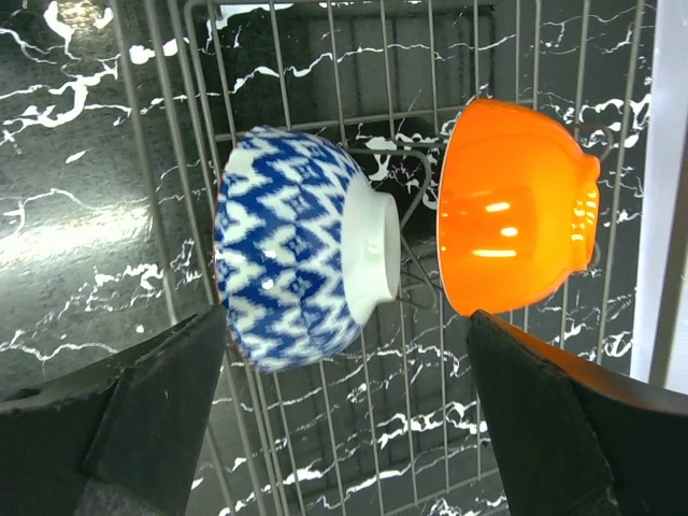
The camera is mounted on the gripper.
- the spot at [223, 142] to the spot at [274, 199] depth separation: 84mm
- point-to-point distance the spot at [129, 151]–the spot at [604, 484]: 243mm
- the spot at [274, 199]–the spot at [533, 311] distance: 284mm
